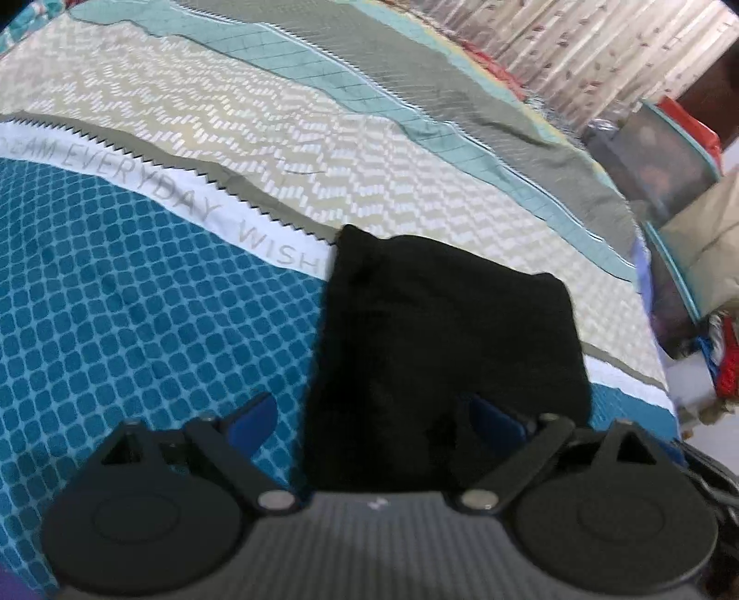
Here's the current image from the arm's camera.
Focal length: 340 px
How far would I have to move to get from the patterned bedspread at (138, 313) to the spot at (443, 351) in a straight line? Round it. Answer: 0.17 metres.
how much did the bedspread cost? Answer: can't tell from a photo
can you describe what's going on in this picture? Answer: a gripper's two arms reach in from the bottom of the view, over a bed with a patterned cover in blue, white and grey bands. a piece of black cloth lies on the bed just in front of it. in the background there's a pale curtain and some containers and other items off to the right.
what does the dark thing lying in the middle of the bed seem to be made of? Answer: some kind of soft fabric
